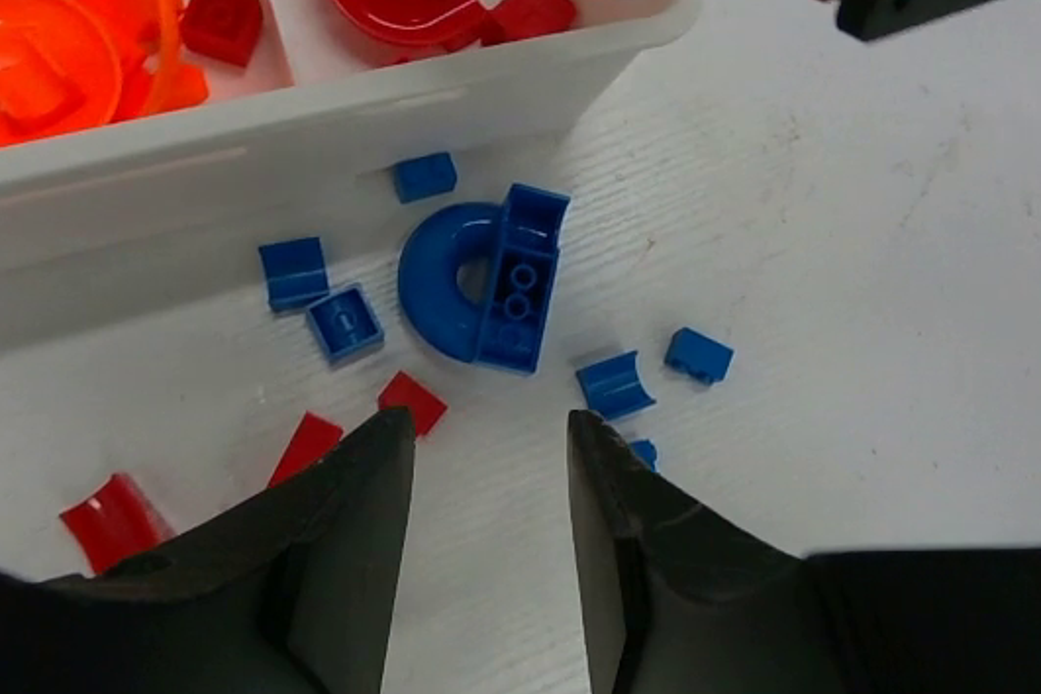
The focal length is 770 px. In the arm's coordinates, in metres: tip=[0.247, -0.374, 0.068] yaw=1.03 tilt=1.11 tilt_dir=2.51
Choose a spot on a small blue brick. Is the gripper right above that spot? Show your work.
Small blue brick: at (428, 175)
Spot straight below the gripper: (467, 448)
Error right in the picture ≈ -0.013 m
Error up in the picture ≈ 0.073 m
Picture right, in the arm's axes = (cos(yaw), sin(yaw)) = (cos(1.03), sin(1.03)) = (0.515, 0.857)
Picture up, in the arm's axes = (-sin(yaw), cos(yaw)) = (-0.857, 0.515)
Move = error right × picture right + error up × picture up = -0.013 × (0.515, 0.857) + 0.073 × (-0.857, 0.515) = (-0.069, 0.026) m
Target = tip + move = (0.247, -0.374) + (-0.069, 0.026) = (0.178, -0.348) m
Length of the move = √((-0.069)² + 0.026²) = 0.074 m
Lined up (within 0.02 m)? 0.074 ≥ 0.02, so no
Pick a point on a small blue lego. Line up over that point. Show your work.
Small blue lego: at (693, 355)
Spot straight below the gripper: (467, 448)
Error right in the picture ≈ 0.062 m
Error up in the picture ≈ 0.025 m
Picture right, in the arm's axes = (cos(yaw), sin(yaw)) = (cos(1.03), sin(1.03)) = (0.515, 0.857)
Picture up, in the arm's axes = (-sin(yaw), cos(yaw)) = (-0.857, 0.515)
Move = error right × picture right + error up × picture up = 0.062 × (0.515, 0.857) + 0.025 × (-0.857, 0.515) = (0.011, 0.066) m
Target = tip + move = (0.247, -0.374) + (0.011, 0.066) = (0.258, -0.308) m
Length of the move = √(0.011² + 0.066²) = 0.067 m
Lined up to begin with (within 0.02 m)? 0.067 ≥ 0.02, so no
